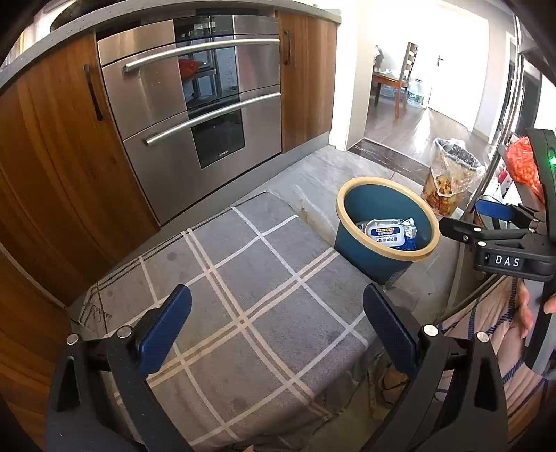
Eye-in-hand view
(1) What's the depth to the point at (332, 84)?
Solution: 89.4 centimeters.
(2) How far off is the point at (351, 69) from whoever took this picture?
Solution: 78.9 centimeters.
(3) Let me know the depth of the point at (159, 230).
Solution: 62.4 centimeters.
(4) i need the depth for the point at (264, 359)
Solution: 27.2 centimeters.
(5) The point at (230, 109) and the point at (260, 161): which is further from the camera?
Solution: The point at (260, 161).
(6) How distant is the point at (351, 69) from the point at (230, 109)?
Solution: 70.7 centimeters.
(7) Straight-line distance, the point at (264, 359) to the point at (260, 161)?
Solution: 72.7 centimeters.
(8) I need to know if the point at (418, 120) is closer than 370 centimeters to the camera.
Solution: Yes.
